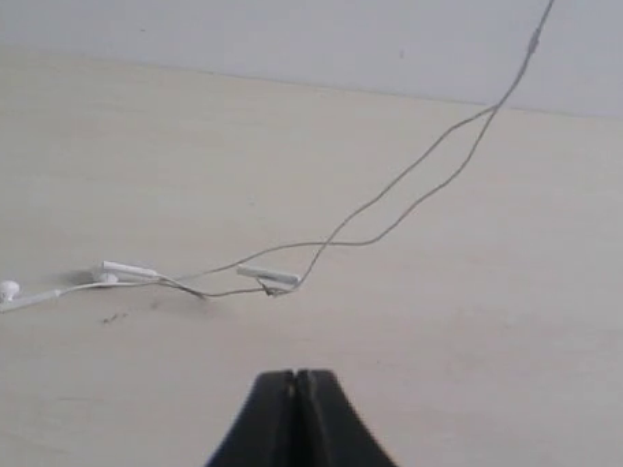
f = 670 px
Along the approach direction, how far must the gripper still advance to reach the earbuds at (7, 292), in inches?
9.7in more.
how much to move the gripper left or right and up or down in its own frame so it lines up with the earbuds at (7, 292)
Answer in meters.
You'd move 0.160m to the left and 0.090m down.
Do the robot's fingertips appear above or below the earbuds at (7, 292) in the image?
In the image, the robot's fingertips are below the earbuds at (7, 292).
